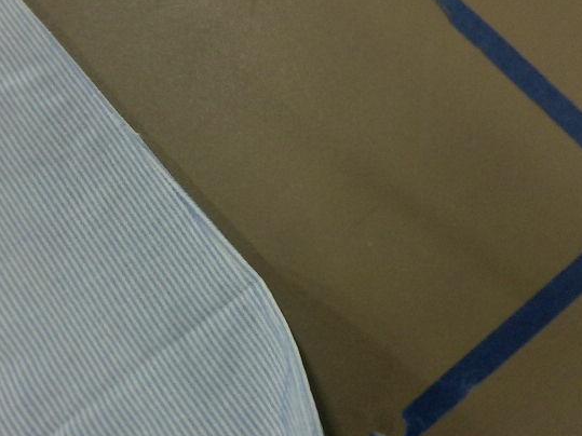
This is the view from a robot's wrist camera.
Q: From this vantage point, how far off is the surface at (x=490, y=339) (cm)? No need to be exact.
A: ~18cm
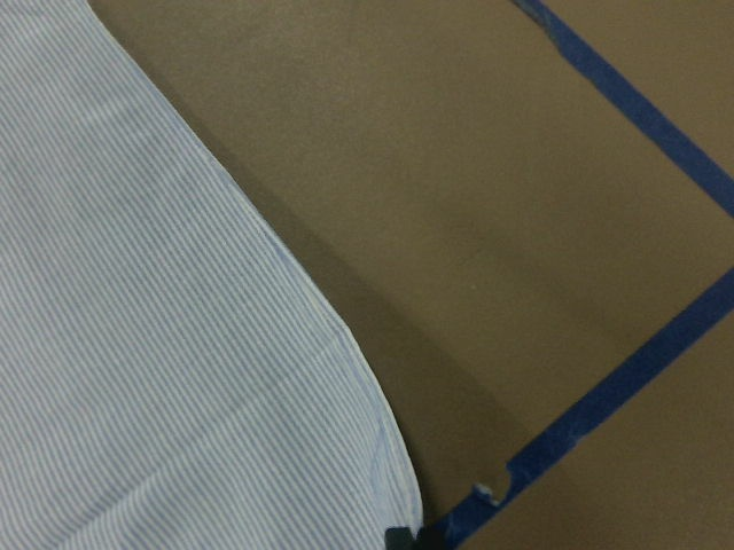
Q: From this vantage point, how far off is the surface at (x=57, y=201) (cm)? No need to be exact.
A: ~21cm
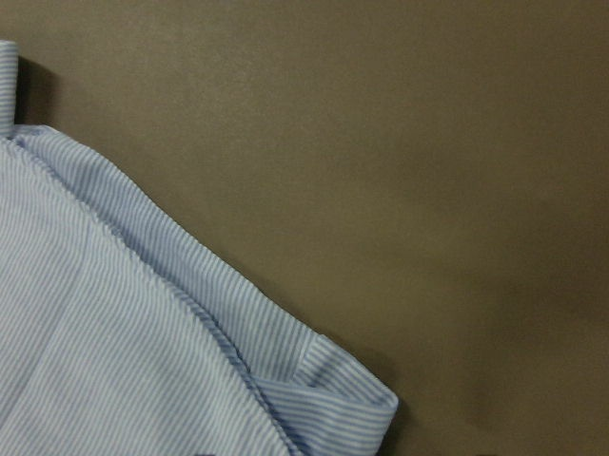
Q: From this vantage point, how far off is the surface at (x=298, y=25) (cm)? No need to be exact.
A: ~19cm
